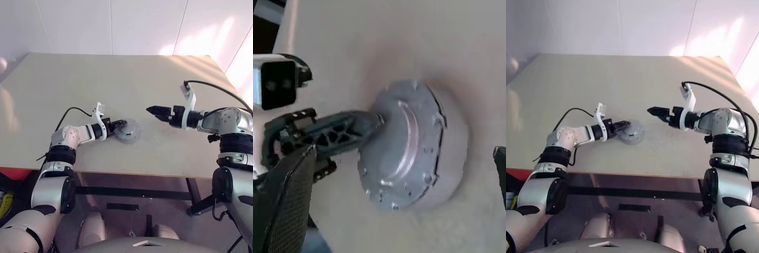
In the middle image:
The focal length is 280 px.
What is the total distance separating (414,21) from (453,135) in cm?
14.1

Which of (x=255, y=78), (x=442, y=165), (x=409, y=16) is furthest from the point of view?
(x=409, y=16)

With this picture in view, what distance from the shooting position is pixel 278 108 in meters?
0.24

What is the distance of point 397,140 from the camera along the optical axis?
0.647 feet

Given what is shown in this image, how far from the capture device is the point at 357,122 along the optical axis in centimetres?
19.9

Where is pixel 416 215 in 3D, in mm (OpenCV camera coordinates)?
(28, 68, 221)

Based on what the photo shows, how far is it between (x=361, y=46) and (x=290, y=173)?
28.7cm

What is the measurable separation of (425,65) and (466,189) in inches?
4.43

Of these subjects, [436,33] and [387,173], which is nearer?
[387,173]

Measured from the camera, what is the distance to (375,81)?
30.3 centimetres

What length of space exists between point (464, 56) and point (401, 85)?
0.05 m

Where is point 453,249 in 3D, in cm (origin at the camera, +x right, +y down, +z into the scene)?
(4.9, 8.0, 19.0)

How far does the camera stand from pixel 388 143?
20.6 cm

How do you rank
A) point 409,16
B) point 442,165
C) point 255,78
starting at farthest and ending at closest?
point 409,16, point 255,78, point 442,165

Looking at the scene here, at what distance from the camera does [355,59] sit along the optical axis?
1.152 feet

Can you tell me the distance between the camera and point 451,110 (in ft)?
0.62

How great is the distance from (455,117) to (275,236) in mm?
147

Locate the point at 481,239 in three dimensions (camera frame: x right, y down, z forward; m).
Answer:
(0.062, 0.068, 0.176)

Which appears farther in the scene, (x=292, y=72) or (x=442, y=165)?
(x=292, y=72)

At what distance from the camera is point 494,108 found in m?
0.19

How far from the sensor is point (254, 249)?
0.06m

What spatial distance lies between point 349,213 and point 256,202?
0.757 ft
